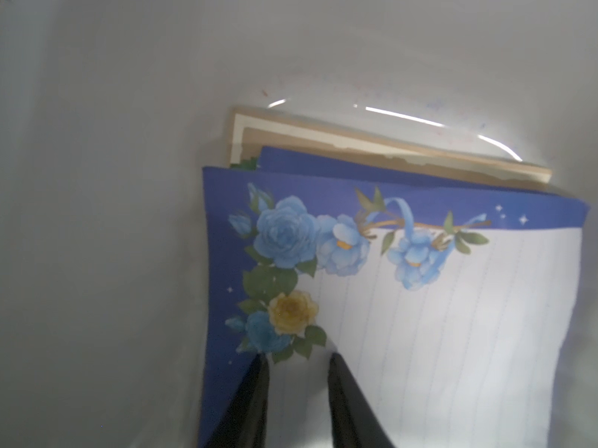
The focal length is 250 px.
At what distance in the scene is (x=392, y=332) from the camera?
0.317ft

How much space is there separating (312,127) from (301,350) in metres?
0.077

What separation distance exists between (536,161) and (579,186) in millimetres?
19

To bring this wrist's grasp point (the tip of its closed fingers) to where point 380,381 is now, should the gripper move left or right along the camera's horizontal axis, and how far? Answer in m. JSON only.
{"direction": "right", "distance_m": 0.032}

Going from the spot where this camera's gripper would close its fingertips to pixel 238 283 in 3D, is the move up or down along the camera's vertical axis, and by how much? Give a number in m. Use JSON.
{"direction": "up", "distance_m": 0.031}

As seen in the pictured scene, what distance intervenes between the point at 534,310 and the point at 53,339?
6.96 inches

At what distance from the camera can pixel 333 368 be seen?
0.283ft

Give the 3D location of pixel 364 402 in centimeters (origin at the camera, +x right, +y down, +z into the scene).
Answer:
(1.8, 4.7, 7.0)

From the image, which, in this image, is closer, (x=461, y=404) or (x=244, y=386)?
(x=244, y=386)

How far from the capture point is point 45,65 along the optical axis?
8.6 cm

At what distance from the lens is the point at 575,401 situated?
9.4 centimetres

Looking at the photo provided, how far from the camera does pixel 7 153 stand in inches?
3.38

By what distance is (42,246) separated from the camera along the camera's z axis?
8.8cm

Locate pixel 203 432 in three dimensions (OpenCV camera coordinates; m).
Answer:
(-0.035, 0.072, 0.093)

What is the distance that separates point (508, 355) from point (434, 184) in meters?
0.067

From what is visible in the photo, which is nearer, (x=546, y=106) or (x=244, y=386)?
(x=244, y=386)

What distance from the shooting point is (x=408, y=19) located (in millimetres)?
96

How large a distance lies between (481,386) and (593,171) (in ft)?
0.297

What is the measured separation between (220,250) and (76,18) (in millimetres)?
91

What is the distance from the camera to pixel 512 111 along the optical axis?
9.9cm

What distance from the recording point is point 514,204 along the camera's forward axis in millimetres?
91

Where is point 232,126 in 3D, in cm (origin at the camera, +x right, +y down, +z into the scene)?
(-2.4, -3.3, 9.1)

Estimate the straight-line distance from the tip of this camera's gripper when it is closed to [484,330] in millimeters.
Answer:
72

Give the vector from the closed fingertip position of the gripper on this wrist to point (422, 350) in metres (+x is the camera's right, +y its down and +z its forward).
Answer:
(0.048, -0.005, 0.002)
